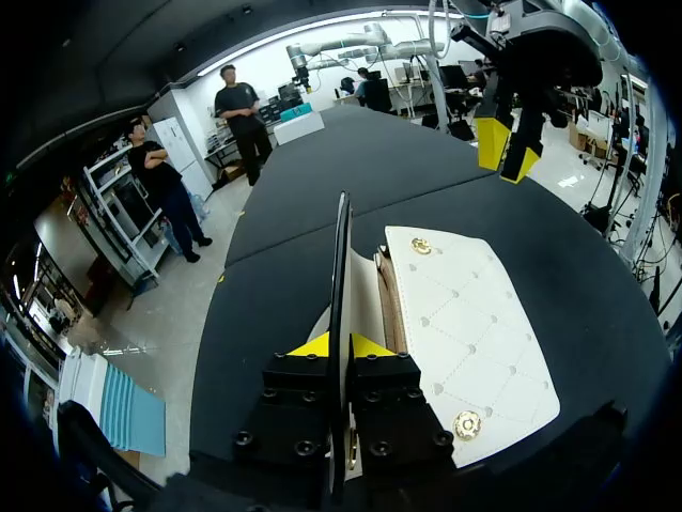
Question: Farther one, the surface at column 183, row 134 or the surface at column 196, row 344?
[1] the surface at column 183, row 134
[2] the surface at column 196, row 344
Answer: [1]

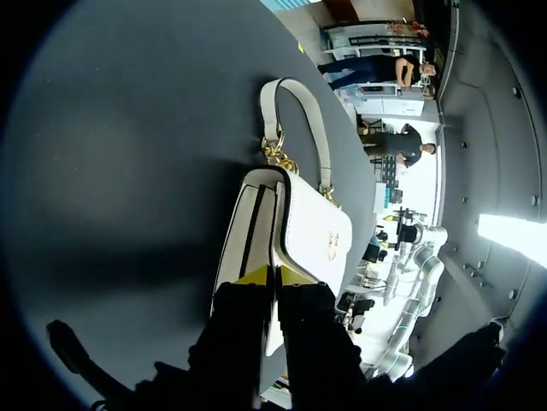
Question: Farther one, the handbag seen at column 308, row 231 or the strap seen at column 314, row 118?
[1] the handbag
[2] the strap
Answer: [2]

